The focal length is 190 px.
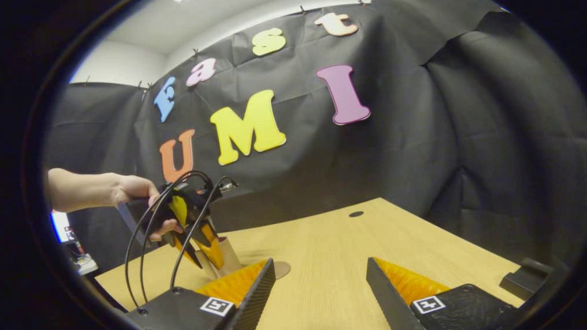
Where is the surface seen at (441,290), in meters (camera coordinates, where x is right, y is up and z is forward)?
(0.080, -0.081, 0.056)

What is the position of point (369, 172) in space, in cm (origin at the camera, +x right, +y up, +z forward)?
(30.8, -3.3, 71.3)

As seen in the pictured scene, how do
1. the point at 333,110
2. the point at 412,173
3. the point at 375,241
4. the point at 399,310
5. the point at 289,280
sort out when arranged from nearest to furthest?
the point at 399,310 < the point at 289,280 < the point at 375,241 < the point at 412,173 < the point at 333,110

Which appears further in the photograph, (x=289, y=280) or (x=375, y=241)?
(x=375, y=241)

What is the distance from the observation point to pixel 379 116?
0.69 meters

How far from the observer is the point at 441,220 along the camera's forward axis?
1.915 feet

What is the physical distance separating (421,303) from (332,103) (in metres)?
0.79

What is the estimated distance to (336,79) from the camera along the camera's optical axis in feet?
2.41

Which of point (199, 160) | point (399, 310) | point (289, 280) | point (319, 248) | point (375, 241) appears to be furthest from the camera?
point (199, 160)

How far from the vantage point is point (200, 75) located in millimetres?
1030

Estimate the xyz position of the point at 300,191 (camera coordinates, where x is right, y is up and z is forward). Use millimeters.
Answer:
(27, -126, 782)

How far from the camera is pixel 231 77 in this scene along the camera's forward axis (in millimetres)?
966

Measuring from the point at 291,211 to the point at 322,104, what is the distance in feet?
1.76

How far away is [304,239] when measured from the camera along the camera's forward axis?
0.49m

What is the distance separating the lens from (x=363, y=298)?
175 mm

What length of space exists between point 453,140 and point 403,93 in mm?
310

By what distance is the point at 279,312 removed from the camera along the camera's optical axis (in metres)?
0.19

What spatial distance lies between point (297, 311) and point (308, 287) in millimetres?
64

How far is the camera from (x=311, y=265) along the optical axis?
32.5 centimetres

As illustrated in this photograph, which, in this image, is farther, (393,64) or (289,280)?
(393,64)

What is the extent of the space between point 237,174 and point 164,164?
54.9 cm

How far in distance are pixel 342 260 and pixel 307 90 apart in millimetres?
766

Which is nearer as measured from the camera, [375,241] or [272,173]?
[375,241]
